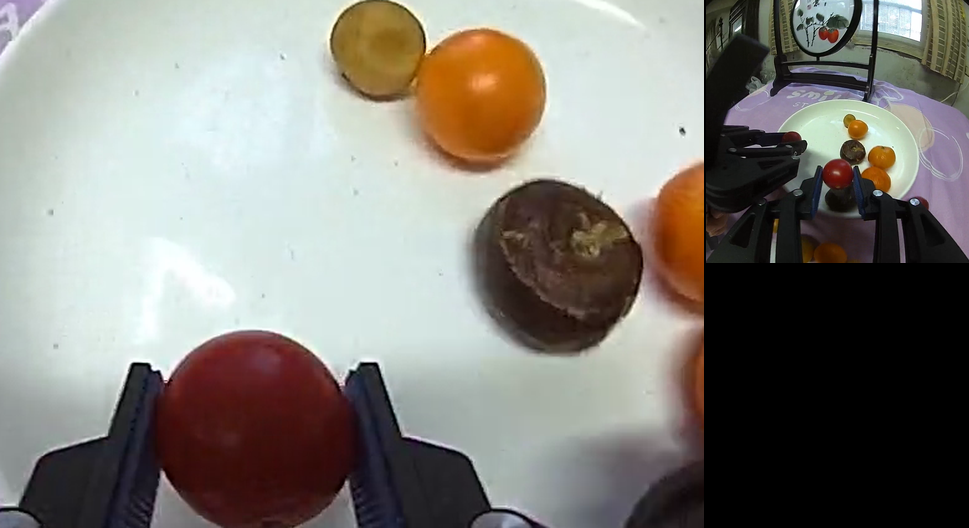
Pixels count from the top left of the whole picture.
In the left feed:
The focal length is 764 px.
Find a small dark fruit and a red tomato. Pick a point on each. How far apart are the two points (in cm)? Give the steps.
Small dark fruit: pixel (558, 267), depth: about 16.4 cm
Red tomato: pixel (255, 431), depth: about 10.1 cm
Difference across the image: about 7.2 cm
Depth difference = 16.4 - 10.1 = 6.3 cm
Straight-line distance = sqrt(difference across the image^2 + depth difference^2) = sqrt(7.2^2 + 6.3^2) = 9.6 cm
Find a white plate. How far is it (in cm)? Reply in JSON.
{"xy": [66, 177], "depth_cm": 19.3}
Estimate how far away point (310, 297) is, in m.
0.184
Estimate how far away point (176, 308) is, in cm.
18.1
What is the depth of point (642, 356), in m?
0.174
